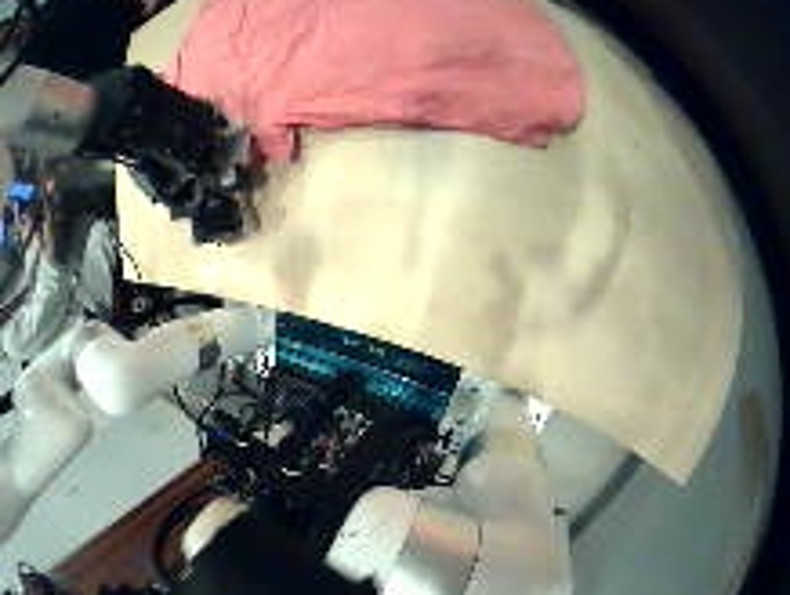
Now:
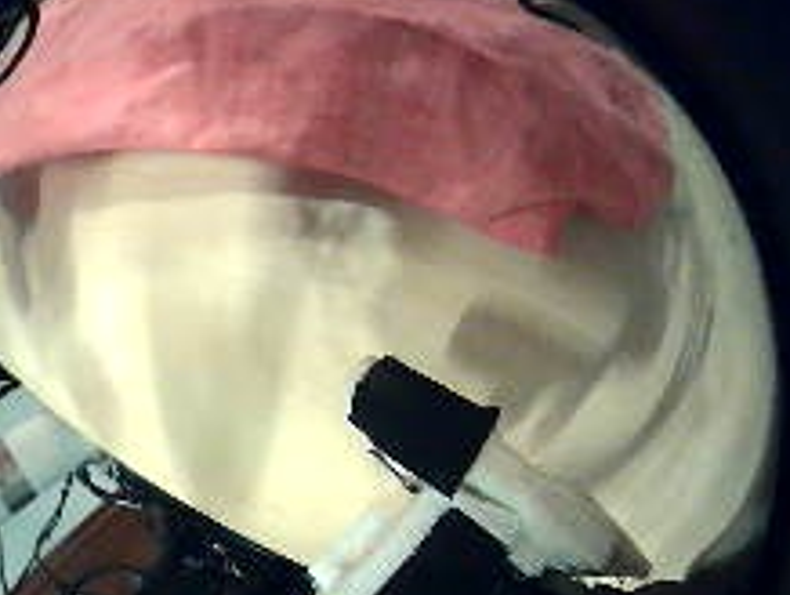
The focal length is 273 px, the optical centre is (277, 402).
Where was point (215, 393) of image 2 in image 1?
[406, 237]
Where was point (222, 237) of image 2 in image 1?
[414, 171]
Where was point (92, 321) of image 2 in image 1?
[323, 213]
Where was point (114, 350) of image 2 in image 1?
[338, 227]
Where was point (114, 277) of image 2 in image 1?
[348, 188]
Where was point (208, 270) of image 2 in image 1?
[407, 182]
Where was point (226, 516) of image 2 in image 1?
[397, 330]
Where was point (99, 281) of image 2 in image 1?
[335, 190]
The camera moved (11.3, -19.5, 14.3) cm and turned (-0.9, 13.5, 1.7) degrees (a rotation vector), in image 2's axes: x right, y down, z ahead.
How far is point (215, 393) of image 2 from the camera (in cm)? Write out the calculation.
Same point in image 1: (406, 237)
Lens distortion: too large to triangulate
Depth ≈ 15.1 cm
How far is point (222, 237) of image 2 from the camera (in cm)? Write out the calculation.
Same point in image 1: (414, 171)
Lens distortion: too large to triangulate
Depth ≈ 10.6 cm
